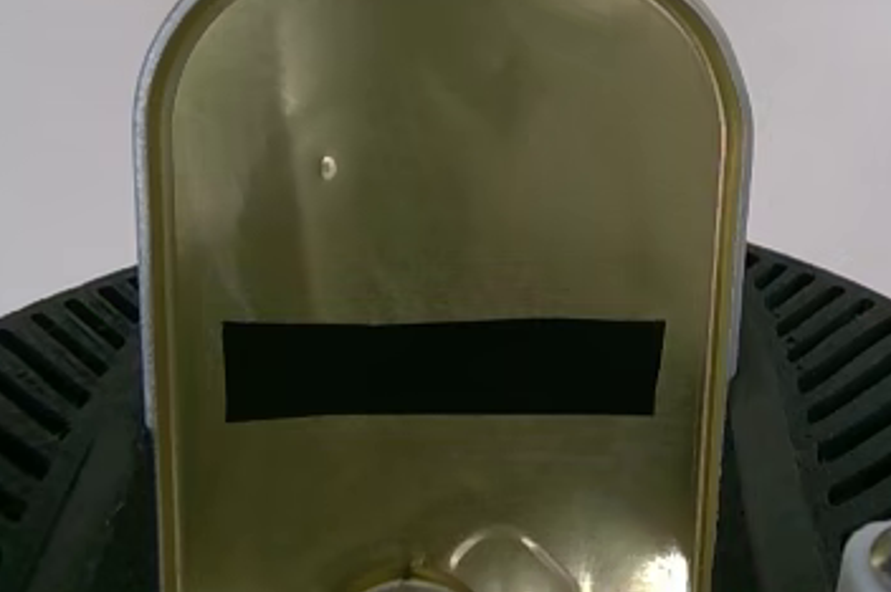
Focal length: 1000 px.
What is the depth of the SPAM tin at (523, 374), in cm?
9.4
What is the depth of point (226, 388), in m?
0.09
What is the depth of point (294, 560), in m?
0.09
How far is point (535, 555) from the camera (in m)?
0.10
